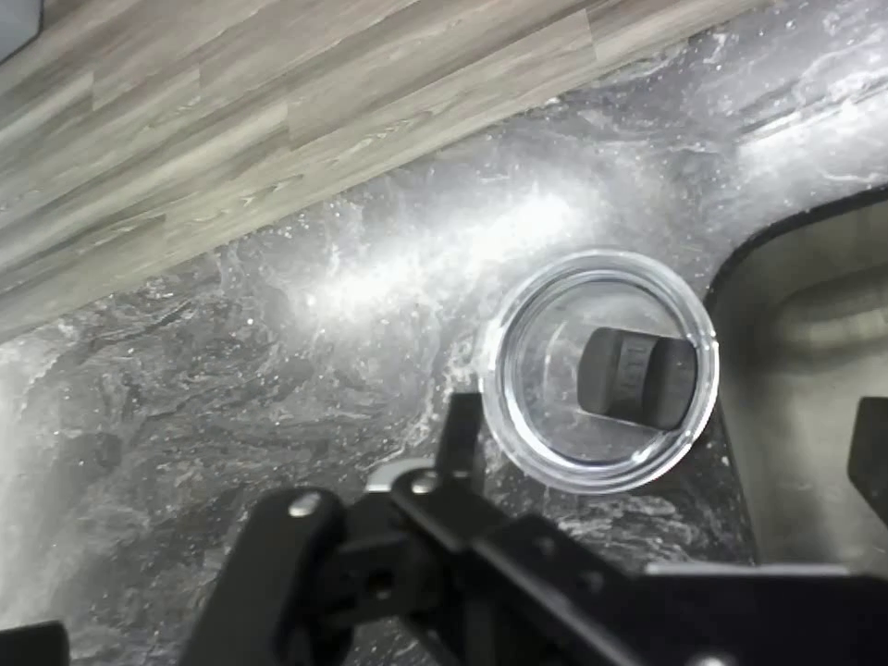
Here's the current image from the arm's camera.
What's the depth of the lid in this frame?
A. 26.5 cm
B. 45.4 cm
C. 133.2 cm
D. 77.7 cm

A

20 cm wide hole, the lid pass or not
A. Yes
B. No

A

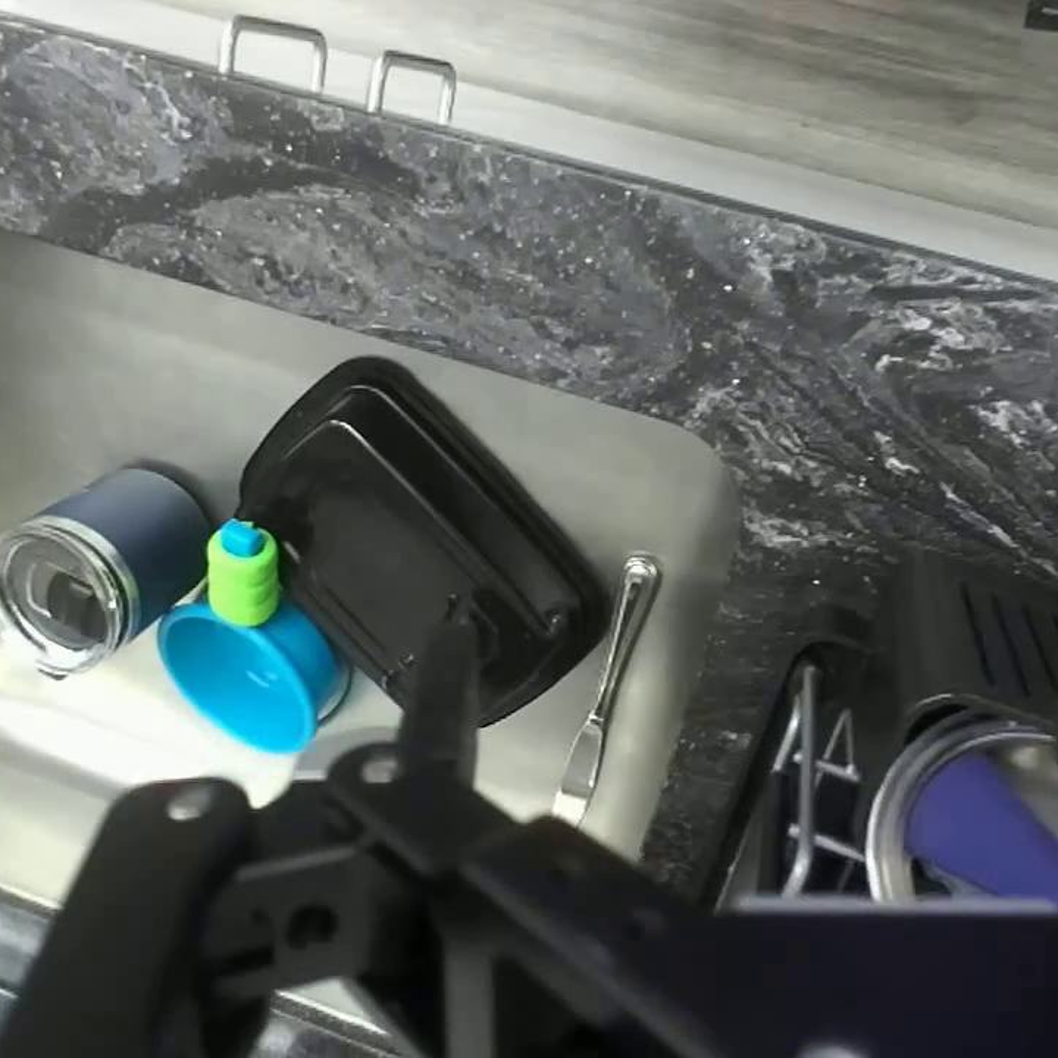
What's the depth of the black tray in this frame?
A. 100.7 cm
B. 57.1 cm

B

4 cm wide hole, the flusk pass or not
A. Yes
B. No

B

